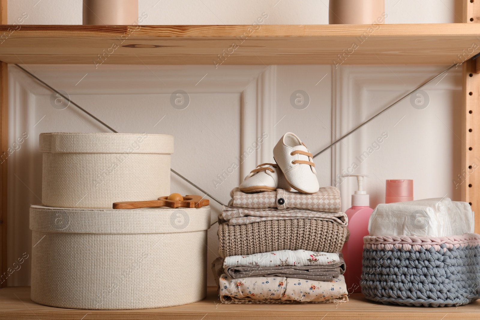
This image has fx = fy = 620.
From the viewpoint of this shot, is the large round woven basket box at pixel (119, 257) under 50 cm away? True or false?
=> False.
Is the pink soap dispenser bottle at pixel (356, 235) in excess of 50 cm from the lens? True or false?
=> True.
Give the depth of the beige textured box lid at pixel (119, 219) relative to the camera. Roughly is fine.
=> Approx. 96 cm.
